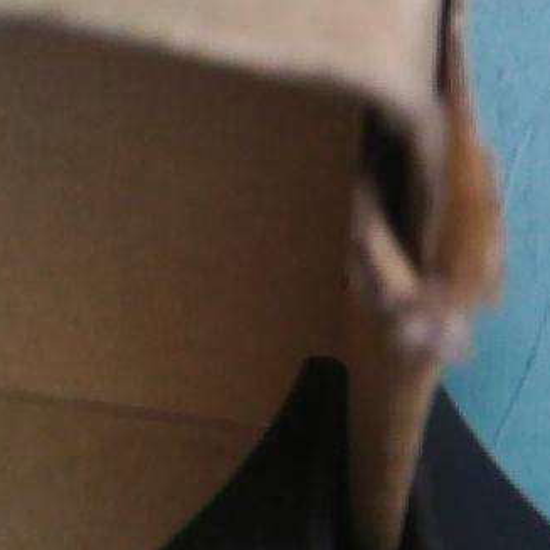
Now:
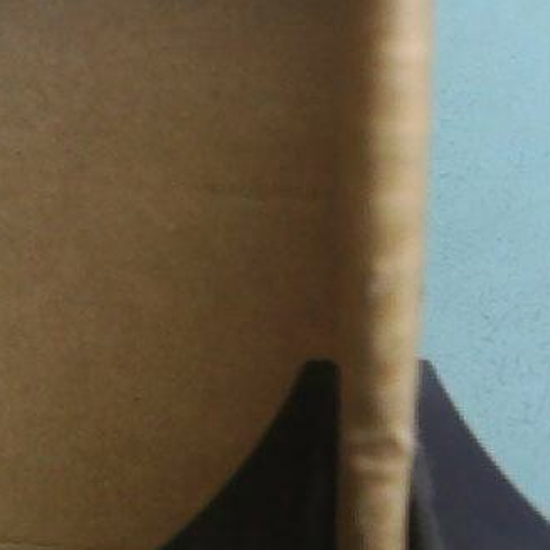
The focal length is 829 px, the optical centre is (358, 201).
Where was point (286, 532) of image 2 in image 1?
on the gripper
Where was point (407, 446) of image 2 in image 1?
moved
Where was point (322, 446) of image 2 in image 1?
on the gripper
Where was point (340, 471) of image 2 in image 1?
on the gripper
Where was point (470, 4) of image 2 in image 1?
out of view
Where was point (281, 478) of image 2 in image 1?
on the gripper
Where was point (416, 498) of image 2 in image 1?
on the gripper
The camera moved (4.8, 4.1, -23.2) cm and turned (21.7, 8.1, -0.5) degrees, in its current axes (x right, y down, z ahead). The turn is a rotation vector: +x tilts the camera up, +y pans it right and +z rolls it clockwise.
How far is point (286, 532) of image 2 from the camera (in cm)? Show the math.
Same point in image 1: it moves with the camera, so can't triangulate
Estimated depth ≈ 7.6 cm
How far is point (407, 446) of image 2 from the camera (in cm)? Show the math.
Same point in image 1: it moved, so can't triangulate
Estimated depth ≈ 9.3 cm
